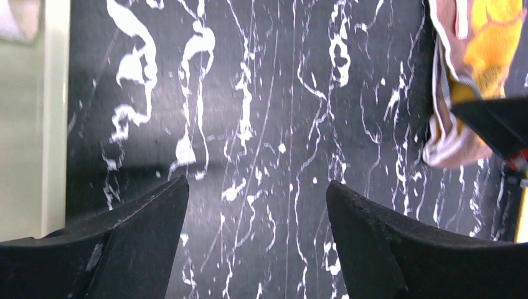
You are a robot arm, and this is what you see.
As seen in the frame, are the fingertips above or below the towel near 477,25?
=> Below
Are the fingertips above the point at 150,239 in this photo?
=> Yes
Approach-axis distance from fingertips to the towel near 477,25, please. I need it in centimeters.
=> Around 22.1 centimeters
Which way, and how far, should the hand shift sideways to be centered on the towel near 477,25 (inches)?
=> Right by 9.7 inches
